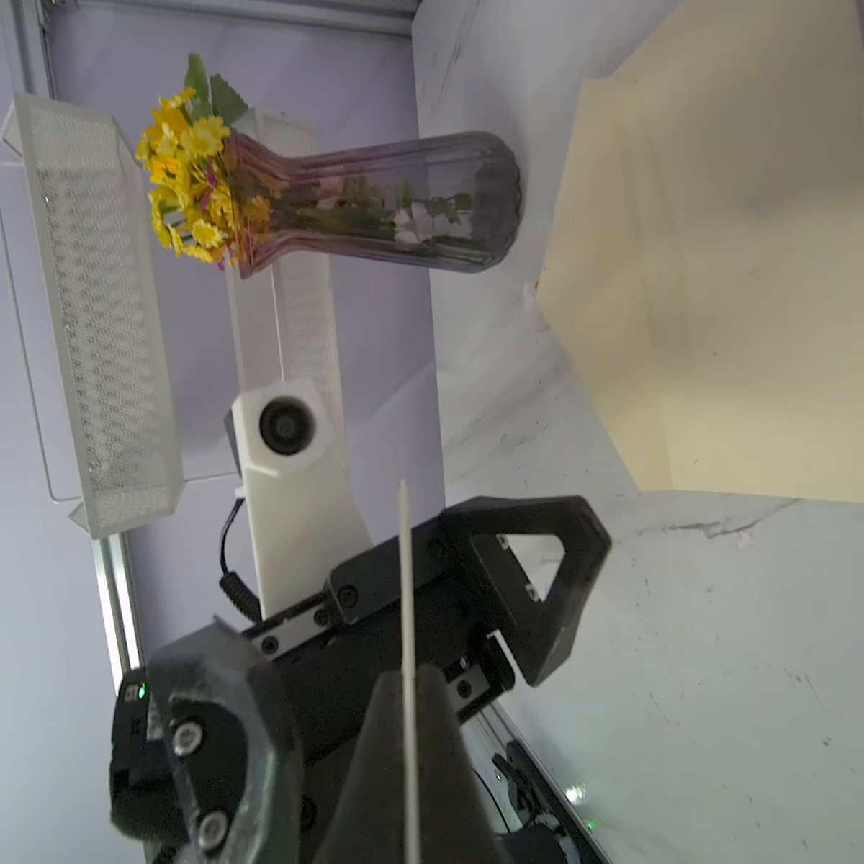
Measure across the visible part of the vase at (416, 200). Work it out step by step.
Actual size ≈ 21.4 cm
Endpoints: (233, 205), (521, 198)
Size in pixels = √((521 − 233)² + (205 − 198)²) = 288 px
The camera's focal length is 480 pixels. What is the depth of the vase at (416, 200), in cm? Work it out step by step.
Depth = focal length × actual size ÷ size in pixels = 480 × 21.4 ÷ 288 = 35.7 cm
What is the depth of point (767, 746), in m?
0.23
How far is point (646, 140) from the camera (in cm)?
26.1
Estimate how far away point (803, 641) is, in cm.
21.2
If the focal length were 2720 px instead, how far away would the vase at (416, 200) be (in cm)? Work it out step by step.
Depth = focal length × actual size ÷ size in pixels = 2720 × 21.4 ÷ 288 = 202.1 cm
